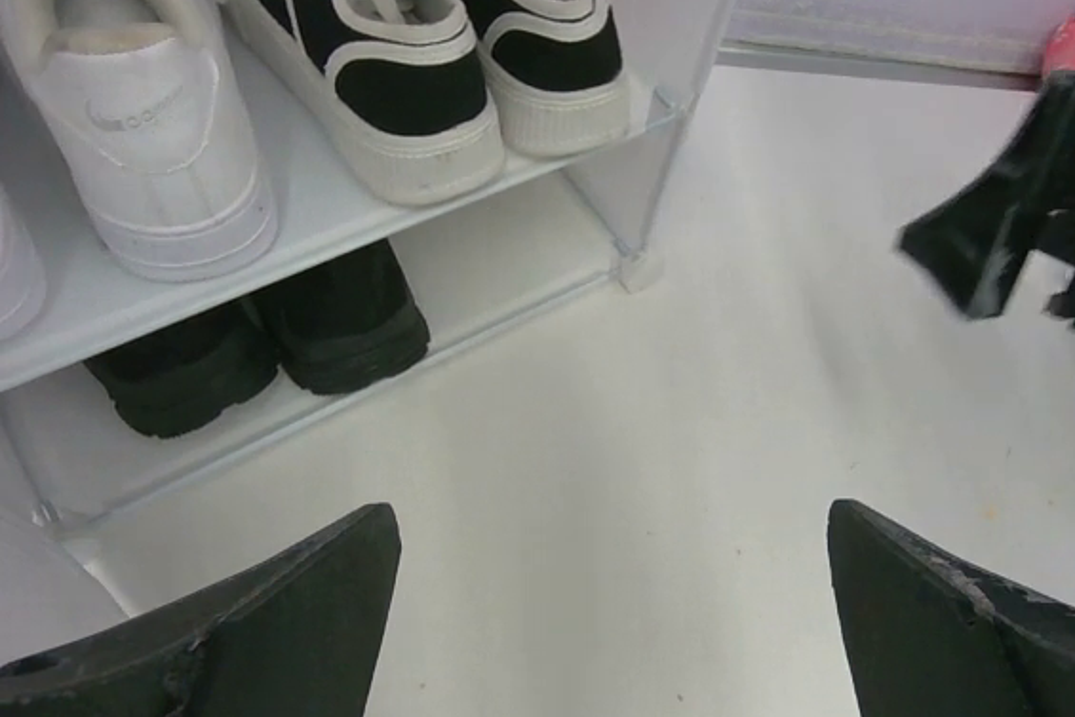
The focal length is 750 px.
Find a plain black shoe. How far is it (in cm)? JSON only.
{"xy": [172, 381], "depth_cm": 39.5}
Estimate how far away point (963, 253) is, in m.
0.321
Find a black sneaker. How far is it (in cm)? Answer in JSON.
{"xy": [345, 320], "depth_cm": 42.3}
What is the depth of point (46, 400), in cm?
42.6
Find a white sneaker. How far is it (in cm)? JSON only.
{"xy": [117, 50], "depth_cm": 24.0}
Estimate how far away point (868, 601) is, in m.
0.124
